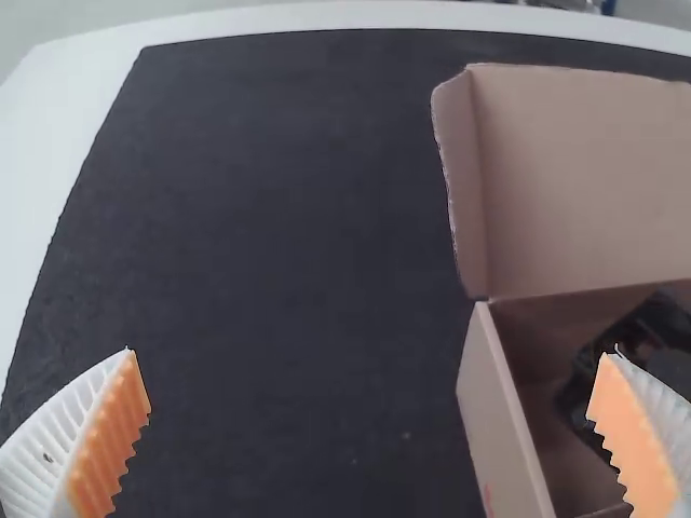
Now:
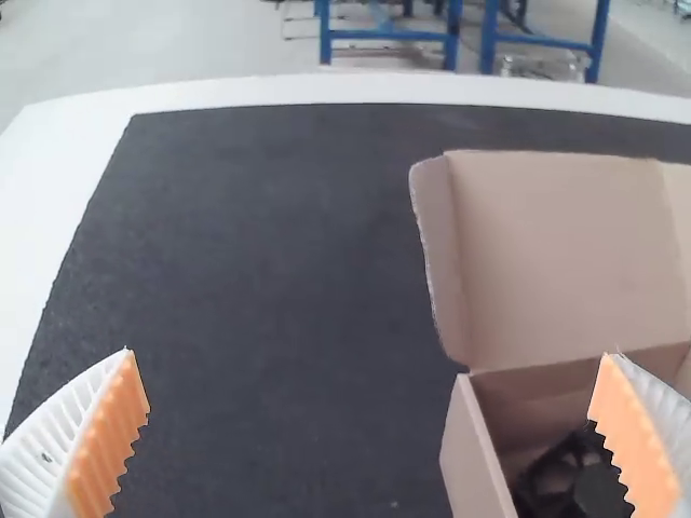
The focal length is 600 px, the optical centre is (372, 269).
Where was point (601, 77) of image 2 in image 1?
[618, 11]
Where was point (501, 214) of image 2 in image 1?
[521, 133]
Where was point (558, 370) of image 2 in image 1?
[582, 300]
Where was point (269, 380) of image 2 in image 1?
[280, 309]
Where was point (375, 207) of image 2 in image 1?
[390, 131]
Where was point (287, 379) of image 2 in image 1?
[299, 307]
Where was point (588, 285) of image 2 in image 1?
[613, 211]
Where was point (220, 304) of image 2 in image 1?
[230, 232]
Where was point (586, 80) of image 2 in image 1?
[603, 12]
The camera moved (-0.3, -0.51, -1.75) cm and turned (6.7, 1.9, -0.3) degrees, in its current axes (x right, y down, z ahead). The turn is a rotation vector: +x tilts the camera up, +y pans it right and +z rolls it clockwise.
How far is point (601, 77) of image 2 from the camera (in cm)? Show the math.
Match in image 1: (618, 11)
Lens distortion: too large to triangulate
Depth by eye ≈ 316.2 cm
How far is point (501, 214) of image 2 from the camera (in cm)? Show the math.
Match in image 1: (521, 133)
Lens distortion: too large to triangulate
Depth by eye ≈ 33.5 cm
